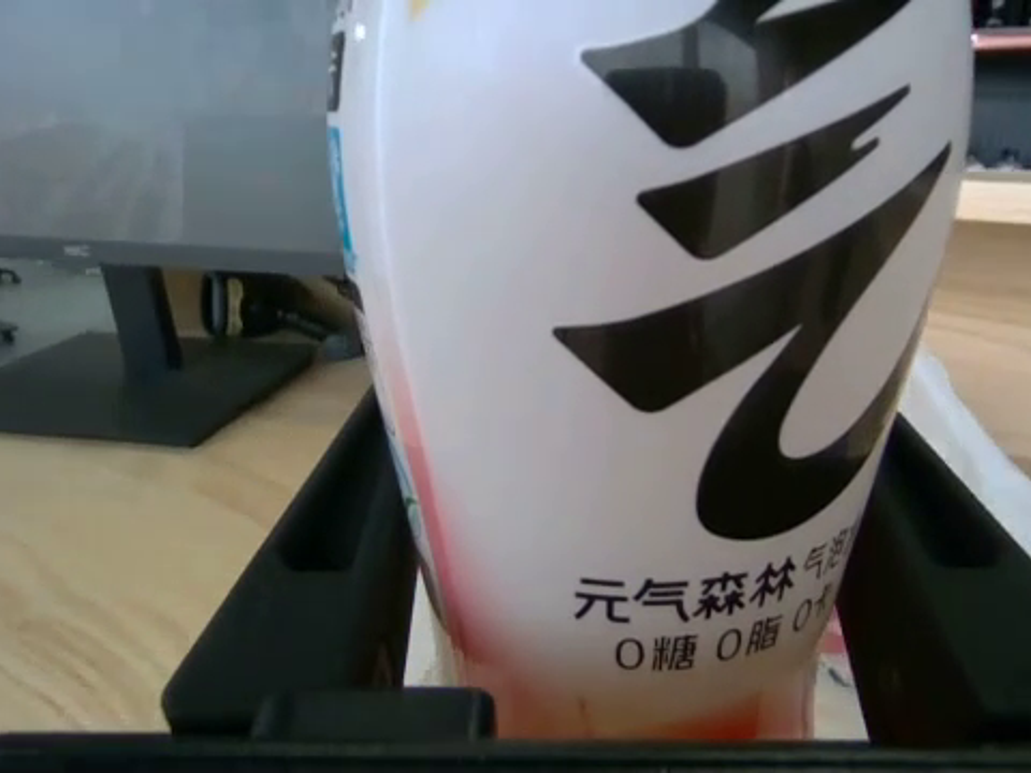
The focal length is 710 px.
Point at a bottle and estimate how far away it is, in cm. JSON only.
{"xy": [664, 323], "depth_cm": 6.0}
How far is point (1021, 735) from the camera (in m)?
0.063
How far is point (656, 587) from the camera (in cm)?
7.4
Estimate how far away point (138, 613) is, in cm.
30.1
